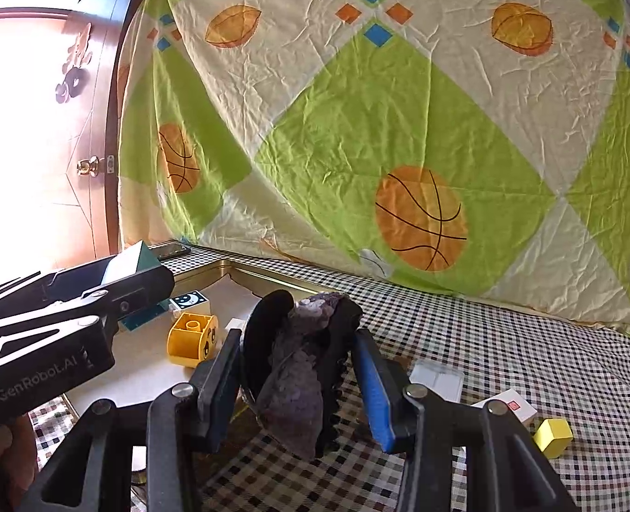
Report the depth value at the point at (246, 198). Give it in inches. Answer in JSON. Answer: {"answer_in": 21.1}
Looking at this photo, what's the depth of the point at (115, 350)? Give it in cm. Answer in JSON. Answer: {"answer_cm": 22.5}
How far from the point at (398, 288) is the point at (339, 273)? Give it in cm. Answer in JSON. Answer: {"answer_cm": 11.0}
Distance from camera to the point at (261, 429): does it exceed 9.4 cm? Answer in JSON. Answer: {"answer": true}
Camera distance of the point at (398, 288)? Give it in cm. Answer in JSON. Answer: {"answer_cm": 47.5}
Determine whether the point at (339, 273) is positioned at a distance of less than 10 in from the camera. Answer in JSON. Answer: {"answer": false}
